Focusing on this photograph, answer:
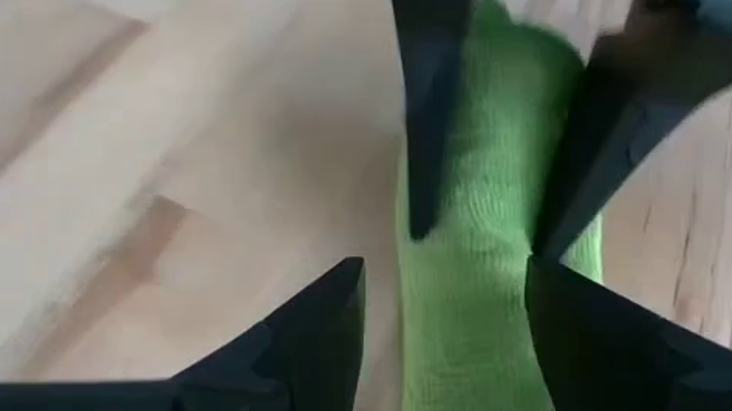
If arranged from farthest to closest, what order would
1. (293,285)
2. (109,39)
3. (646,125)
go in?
(109,39) → (293,285) → (646,125)

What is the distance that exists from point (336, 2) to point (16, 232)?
5.28 inches

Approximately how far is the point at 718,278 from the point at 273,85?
160 millimetres

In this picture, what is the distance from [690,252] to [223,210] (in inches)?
5.86

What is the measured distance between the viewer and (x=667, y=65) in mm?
105

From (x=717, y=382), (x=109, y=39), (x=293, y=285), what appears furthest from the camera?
(x=109, y=39)

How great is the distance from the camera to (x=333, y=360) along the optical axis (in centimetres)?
7.6

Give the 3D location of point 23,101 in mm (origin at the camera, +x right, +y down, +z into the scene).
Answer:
(-110, -34, 165)

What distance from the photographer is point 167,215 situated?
0.493 ft

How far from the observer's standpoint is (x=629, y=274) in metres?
0.15

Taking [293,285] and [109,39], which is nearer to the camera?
[293,285]

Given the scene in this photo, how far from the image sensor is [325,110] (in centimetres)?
17.2

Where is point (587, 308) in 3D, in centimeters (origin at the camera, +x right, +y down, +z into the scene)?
(3.4, 1.6, 7.6)

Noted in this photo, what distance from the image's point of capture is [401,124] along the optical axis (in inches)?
6.76

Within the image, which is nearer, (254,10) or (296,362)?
(296,362)

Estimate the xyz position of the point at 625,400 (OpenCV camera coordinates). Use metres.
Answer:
(0.035, 0.026, 0.065)

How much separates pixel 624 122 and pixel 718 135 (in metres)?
0.10

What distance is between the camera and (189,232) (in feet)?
0.49

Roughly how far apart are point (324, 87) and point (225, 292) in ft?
0.26

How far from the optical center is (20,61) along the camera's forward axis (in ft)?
0.57

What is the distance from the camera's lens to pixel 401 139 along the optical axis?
169 mm

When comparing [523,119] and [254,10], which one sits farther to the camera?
[254,10]

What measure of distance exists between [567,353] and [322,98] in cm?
12.1
